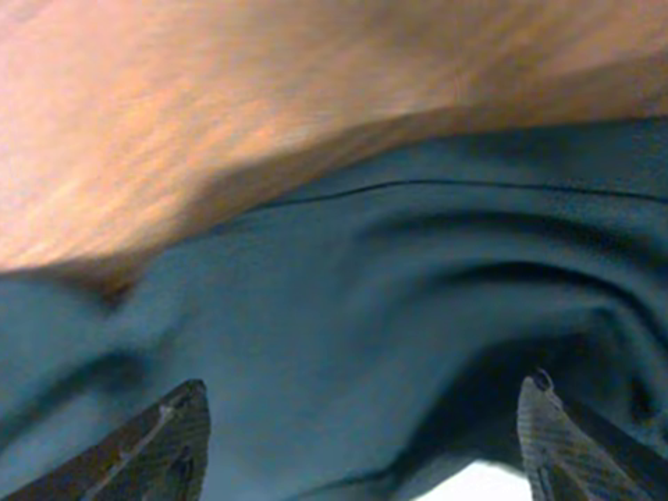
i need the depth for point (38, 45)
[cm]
18 cm, roughly.
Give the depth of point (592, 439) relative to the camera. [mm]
Somewhere near 65 mm.
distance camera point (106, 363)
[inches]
Estimated at 8 in.
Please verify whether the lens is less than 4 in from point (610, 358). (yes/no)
no
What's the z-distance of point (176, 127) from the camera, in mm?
I'd say 170 mm.
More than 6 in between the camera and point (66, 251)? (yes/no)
yes
